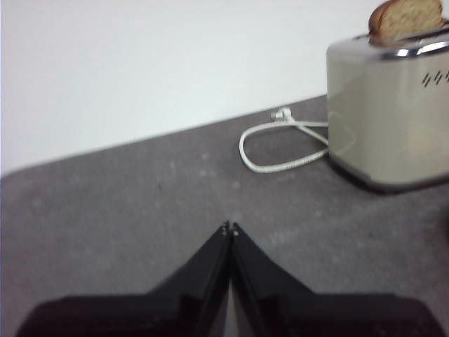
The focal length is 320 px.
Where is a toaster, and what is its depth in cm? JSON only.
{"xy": [389, 113], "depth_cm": 35.2}
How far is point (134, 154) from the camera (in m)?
0.691
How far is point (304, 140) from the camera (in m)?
0.605
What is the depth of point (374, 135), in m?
0.374
